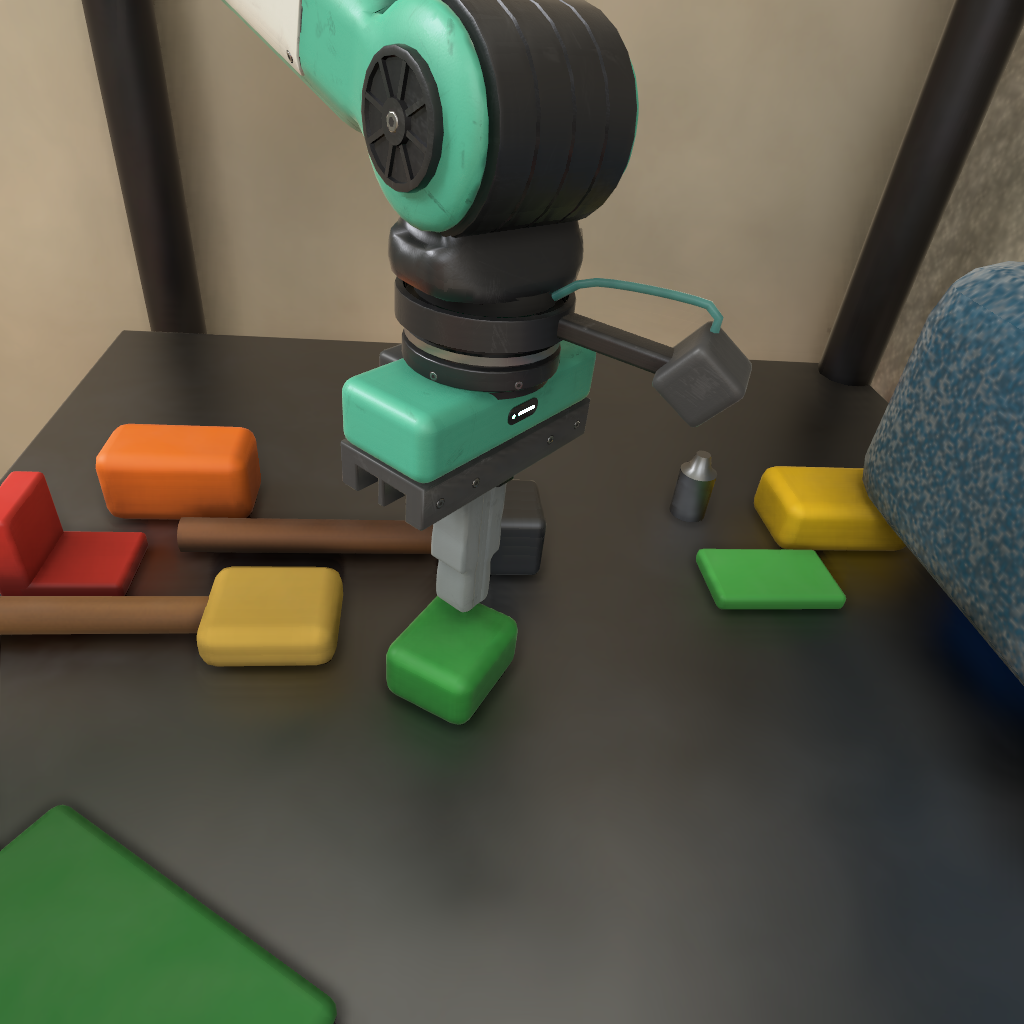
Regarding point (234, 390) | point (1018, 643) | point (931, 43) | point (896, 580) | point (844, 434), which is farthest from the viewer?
point (931, 43)

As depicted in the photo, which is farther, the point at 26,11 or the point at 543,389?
the point at 26,11

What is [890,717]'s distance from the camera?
0.40 m

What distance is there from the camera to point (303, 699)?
370 millimetres

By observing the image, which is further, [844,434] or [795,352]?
[795,352]

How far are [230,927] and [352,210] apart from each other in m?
0.69

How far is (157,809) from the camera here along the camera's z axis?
31.6 cm

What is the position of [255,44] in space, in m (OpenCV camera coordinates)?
(-0.237, -0.431, 0.670)

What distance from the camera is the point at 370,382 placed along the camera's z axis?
270mm

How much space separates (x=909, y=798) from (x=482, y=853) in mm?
212

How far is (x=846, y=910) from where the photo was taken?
309 millimetres

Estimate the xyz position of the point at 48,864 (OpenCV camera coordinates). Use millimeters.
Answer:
(-180, 137, 282)

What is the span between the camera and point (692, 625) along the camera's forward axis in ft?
1.45

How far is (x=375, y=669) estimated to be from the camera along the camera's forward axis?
0.39m

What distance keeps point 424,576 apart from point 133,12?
0.53 metres

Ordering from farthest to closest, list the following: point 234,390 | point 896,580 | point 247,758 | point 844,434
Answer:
point 844,434 > point 234,390 > point 896,580 > point 247,758

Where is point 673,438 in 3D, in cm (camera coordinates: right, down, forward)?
(13.9, -6.3, 62.4)

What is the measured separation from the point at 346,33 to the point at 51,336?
741 millimetres

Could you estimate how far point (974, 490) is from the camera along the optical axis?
393 millimetres

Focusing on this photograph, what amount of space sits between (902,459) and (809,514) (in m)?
0.07

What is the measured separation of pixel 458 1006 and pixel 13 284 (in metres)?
0.84

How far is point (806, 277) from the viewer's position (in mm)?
859

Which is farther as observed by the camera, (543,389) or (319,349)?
(319,349)
